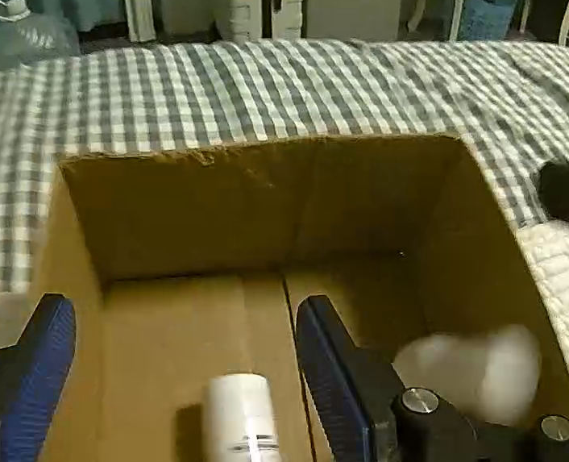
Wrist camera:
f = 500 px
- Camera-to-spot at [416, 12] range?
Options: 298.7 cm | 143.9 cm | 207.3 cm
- 207.3 cm
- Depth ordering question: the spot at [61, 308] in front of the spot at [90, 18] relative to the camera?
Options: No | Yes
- Yes
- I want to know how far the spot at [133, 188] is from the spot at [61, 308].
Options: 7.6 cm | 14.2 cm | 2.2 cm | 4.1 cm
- 14.2 cm
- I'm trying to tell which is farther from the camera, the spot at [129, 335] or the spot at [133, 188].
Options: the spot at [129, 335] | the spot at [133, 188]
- the spot at [129, 335]
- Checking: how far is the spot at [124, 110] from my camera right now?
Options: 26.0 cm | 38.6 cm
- 38.6 cm
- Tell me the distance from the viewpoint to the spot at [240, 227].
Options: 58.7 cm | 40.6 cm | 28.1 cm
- 28.1 cm
